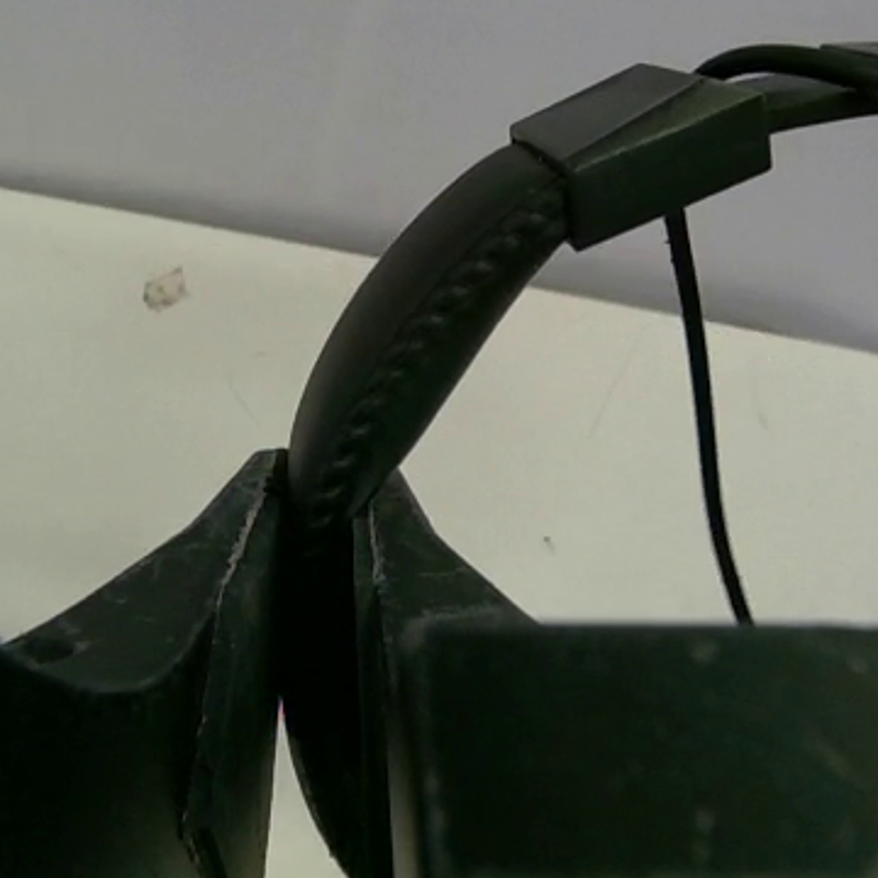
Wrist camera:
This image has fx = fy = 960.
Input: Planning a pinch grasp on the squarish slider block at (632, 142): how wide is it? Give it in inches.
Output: Close to 1.0 inches.
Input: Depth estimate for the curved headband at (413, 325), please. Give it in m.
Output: Looks like 0.110 meters.
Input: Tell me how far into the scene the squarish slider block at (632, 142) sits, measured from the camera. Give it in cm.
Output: Around 10.6 centimeters.
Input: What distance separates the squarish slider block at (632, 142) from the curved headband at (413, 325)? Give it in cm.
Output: ~3.2 centimeters
